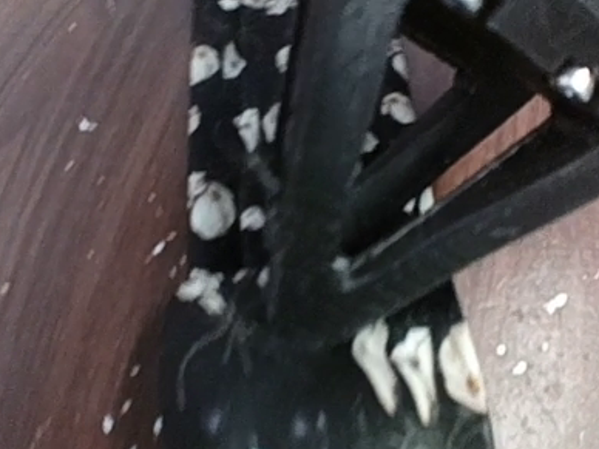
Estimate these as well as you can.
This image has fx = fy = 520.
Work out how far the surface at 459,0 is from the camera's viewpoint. 5.9 centimeters
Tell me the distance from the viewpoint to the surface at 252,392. 8.8 centimeters
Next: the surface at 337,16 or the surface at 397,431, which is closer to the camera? The surface at 337,16
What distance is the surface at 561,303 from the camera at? 13.4 centimeters
